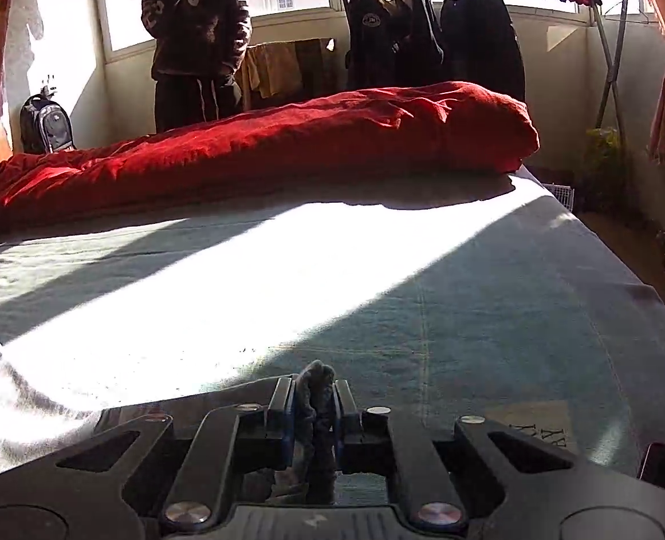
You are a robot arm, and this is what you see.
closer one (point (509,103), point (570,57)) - Point (509,103).
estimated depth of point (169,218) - 81.9cm.
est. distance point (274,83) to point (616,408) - 177.8cm.
